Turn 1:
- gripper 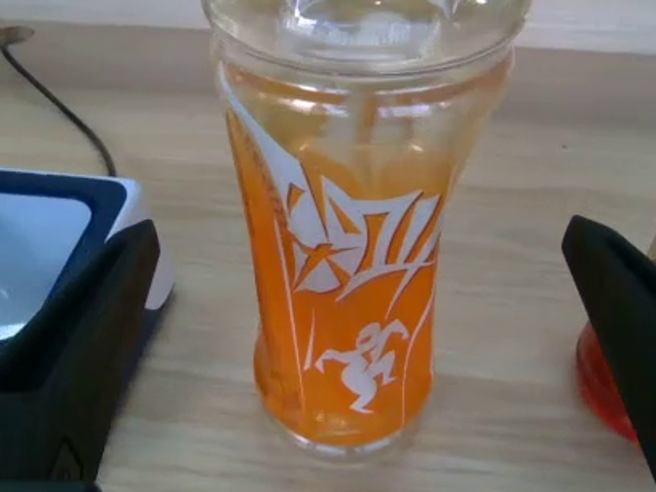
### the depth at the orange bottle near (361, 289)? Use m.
Roughly 0.137 meters

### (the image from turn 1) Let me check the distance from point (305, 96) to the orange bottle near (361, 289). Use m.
Roughly 0.057 meters

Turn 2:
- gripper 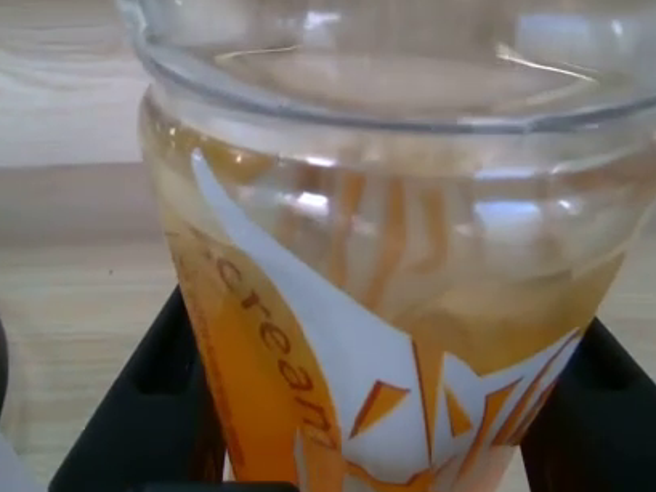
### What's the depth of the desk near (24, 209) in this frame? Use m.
Roughly 0.403 meters

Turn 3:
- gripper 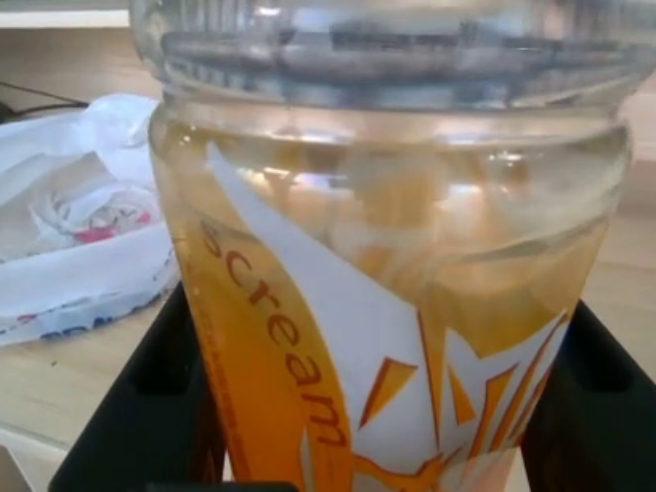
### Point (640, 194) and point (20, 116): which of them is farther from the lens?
Point (20, 116)

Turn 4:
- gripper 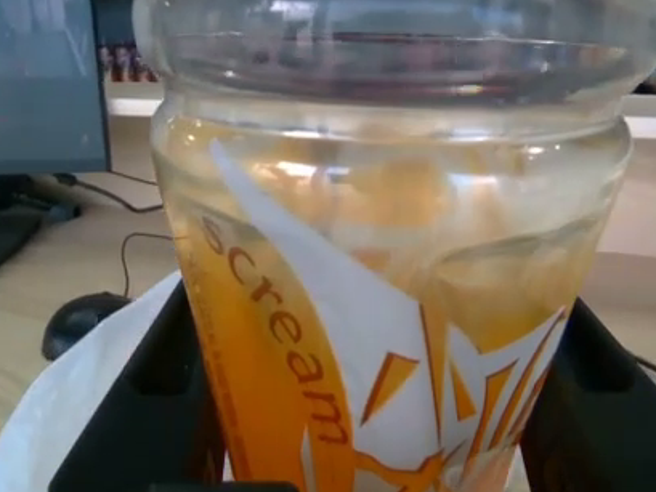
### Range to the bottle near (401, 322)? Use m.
Roughly 0.066 meters

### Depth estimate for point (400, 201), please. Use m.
Roughly 0.062 meters

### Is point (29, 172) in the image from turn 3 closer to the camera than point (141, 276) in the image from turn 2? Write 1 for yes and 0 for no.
0

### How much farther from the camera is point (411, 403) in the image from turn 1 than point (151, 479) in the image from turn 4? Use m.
0.124 meters

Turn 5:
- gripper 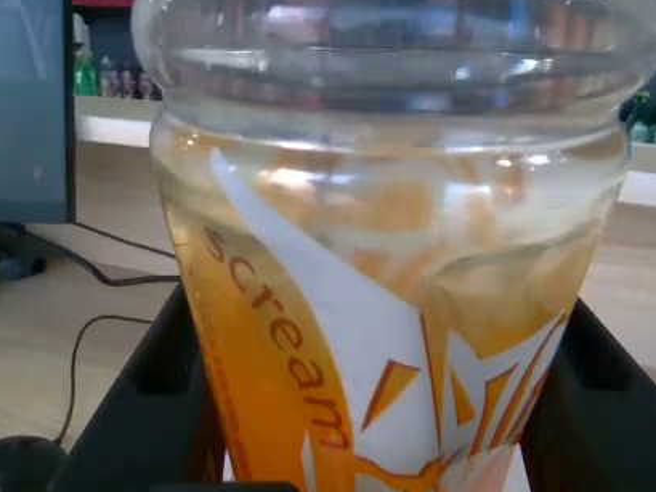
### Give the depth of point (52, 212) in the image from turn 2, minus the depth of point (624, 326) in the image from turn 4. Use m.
-0.083 meters

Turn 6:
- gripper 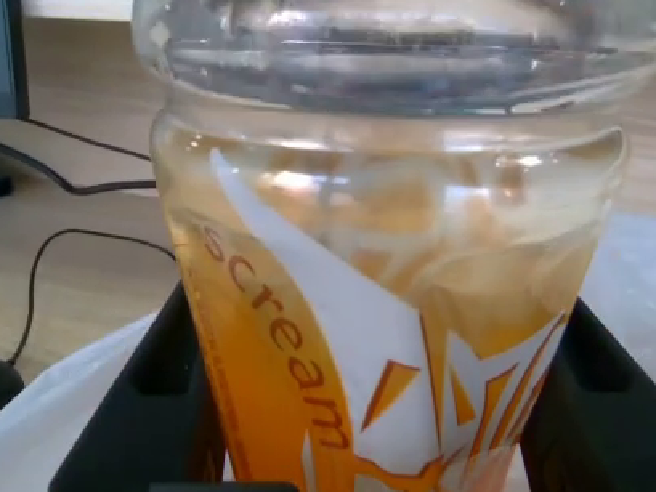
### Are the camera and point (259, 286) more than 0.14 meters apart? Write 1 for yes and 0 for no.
0

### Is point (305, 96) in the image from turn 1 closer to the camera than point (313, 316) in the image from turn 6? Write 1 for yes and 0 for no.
0

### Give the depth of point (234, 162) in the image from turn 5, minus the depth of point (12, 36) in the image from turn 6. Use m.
-0.252 meters

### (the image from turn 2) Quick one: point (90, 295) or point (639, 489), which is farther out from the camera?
Point (90, 295)

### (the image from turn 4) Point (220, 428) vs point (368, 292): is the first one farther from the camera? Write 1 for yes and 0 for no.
1

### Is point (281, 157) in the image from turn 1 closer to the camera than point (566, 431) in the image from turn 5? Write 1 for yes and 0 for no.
0

